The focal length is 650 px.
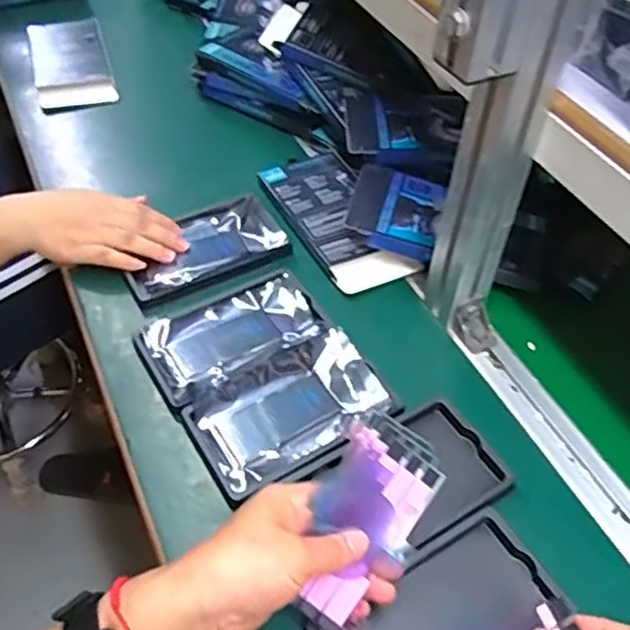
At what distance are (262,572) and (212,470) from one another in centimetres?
15.6

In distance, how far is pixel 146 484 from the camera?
49.0 centimetres

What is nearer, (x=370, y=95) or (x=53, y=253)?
(x=53, y=253)

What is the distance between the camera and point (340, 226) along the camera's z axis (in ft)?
2.15

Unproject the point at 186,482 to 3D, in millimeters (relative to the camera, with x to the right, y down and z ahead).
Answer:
(-96, 125, 489)

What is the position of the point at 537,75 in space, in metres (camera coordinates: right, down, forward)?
(0.143, -0.154, 0.419)

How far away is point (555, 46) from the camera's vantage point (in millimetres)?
413

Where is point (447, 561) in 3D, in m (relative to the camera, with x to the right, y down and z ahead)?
(0.093, 0.173, 0.458)

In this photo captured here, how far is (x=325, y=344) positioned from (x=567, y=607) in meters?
0.26

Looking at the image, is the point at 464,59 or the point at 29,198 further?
the point at 29,198

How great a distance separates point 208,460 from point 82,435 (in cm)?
80.4

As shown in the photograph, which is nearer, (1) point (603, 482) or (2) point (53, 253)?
(1) point (603, 482)

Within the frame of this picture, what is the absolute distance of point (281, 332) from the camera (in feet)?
1.90

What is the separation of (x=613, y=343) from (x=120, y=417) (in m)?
0.62

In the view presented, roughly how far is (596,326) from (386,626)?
54.4cm

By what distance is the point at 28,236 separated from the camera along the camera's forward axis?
0.61 m

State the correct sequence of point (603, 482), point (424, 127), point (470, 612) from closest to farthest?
point (470, 612) → point (603, 482) → point (424, 127)

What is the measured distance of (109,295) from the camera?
1.943 ft

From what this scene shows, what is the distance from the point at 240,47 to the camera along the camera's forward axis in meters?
0.80

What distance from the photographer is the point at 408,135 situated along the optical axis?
668 millimetres

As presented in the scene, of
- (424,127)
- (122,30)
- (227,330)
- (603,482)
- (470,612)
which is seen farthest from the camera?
(122,30)

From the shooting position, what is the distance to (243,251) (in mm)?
634

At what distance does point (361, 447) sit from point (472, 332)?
8.74 inches
